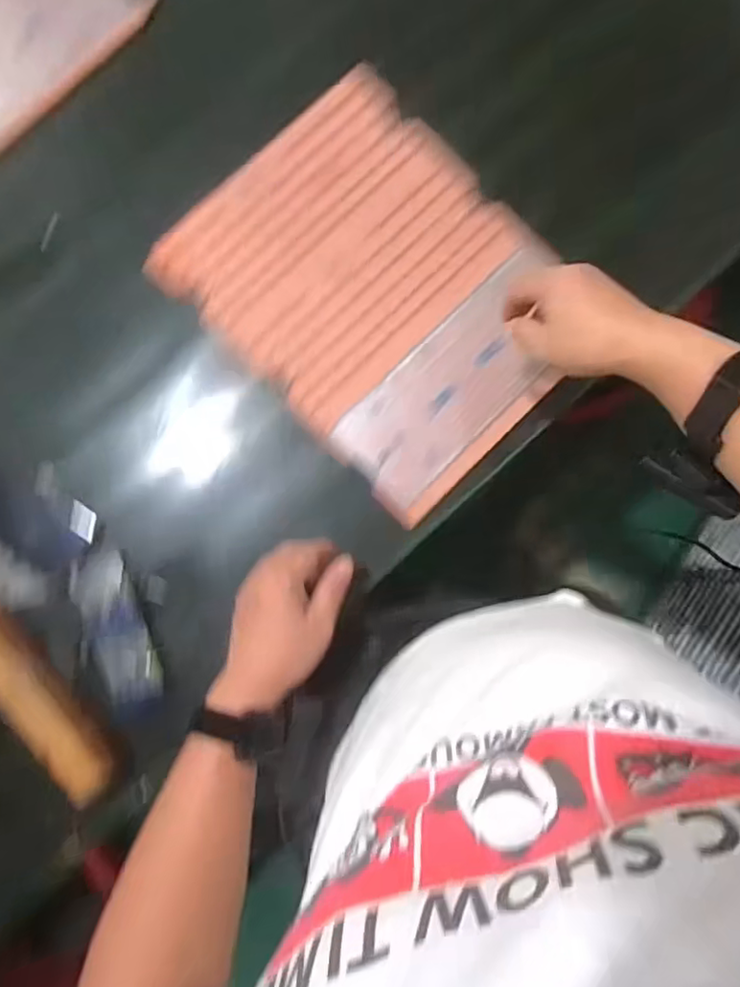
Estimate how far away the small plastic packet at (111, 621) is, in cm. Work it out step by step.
Endpoints: (87, 553), (140, 715)
Real size ≈ 16.2 cm
Size in the image = √((140 − 87)² + (715 − 553)²) = 170 px
Focal length ≈ 610 px
Depth = focal length × real size ÷ size in the image = 610 × 16.2 ÷ 170 = 58.1 cm
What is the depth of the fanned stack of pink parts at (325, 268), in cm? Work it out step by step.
Endpoints: (248, 159), (516, 426)
Real size ≈ 37.8 cm
Size in the image = √((516 − 248)² + (426 − 159)²) = 378 px
Depth = focal length × real size ÷ size in the image = 610 × 37.8 ÷ 378 = 61.0 cm
